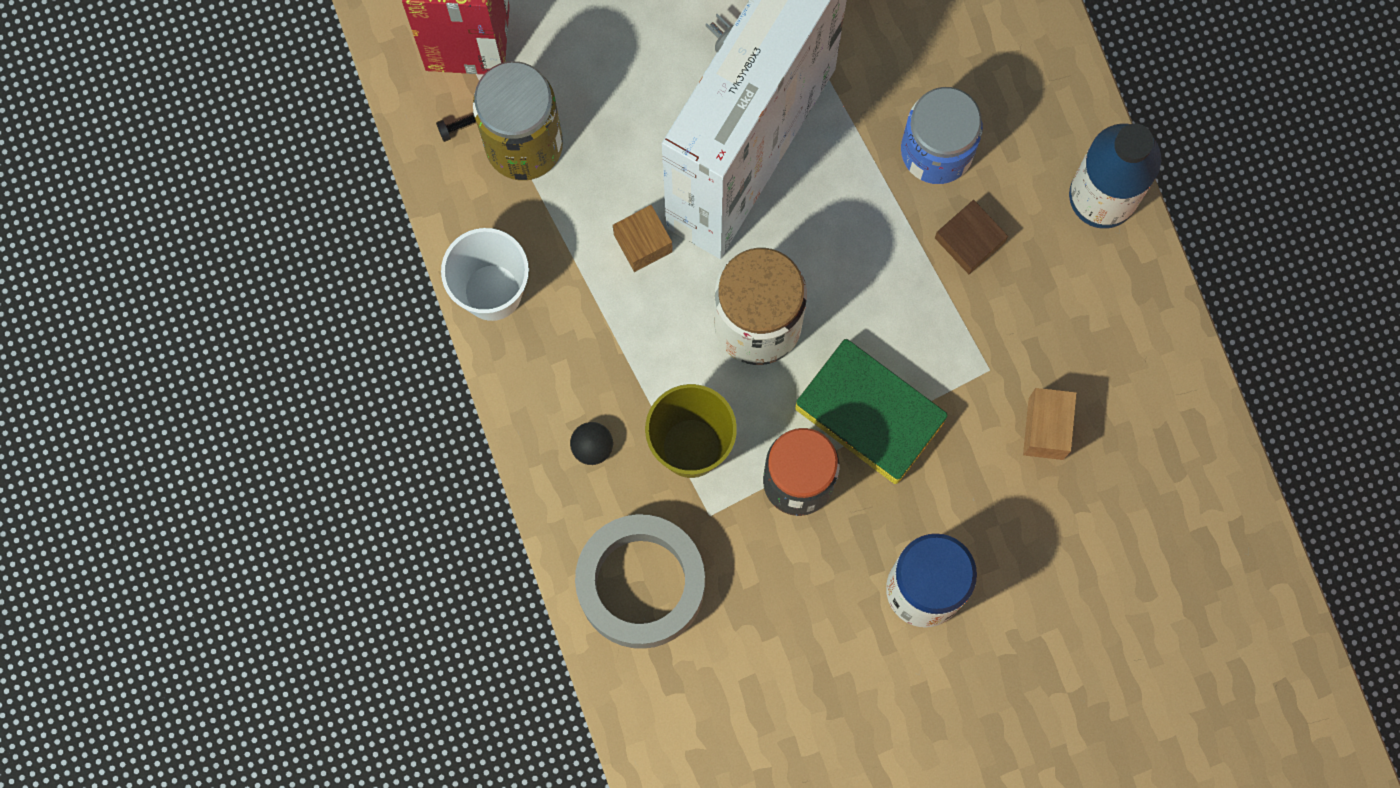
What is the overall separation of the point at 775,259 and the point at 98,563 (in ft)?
4.416

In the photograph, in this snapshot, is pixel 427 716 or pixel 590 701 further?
pixel 427 716

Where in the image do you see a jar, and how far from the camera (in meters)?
[759,306], 2.178 meters

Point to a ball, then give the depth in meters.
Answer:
(591, 443), 2.260 meters

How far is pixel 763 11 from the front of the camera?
2079 mm

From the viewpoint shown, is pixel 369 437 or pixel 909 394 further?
pixel 369 437

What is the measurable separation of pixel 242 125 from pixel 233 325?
25.6cm

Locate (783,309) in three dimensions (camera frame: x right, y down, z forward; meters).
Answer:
(0.068, -0.069, 2.177)

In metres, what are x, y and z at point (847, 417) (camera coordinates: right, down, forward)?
(0.126, 0.020, 2.268)

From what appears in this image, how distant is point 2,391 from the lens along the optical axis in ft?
10.709

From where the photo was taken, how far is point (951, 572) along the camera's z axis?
7.070 ft

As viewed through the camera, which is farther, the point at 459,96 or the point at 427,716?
the point at 427,716

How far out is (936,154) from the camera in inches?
88.66

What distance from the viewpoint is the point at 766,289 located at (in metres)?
2.180

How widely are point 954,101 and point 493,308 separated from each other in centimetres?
43.7

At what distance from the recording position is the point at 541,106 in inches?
86.73

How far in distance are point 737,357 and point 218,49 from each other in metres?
1.292

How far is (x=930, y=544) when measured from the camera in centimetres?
215.9

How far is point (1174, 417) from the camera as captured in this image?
2.301 metres
